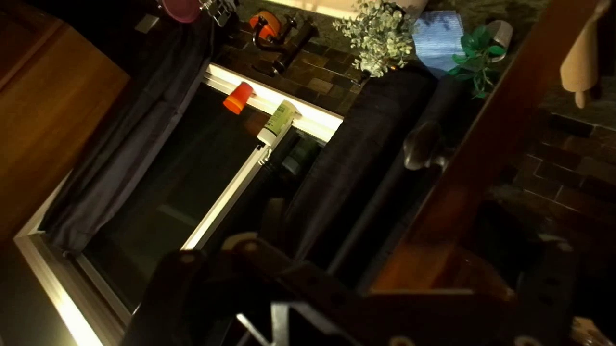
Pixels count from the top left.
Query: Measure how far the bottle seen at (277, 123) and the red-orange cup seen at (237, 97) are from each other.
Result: About 0.24 metres.
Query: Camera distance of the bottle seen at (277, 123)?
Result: About 1.31 metres.
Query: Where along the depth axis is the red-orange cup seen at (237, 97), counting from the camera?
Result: About 1.43 metres.
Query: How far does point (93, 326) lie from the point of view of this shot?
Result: About 1.17 metres.
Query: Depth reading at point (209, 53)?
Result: About 1.56 metres.
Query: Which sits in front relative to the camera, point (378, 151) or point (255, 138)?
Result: Point (378, 151).
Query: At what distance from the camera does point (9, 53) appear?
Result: About 1.38 metres.
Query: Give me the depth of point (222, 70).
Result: About 1.51 metres.
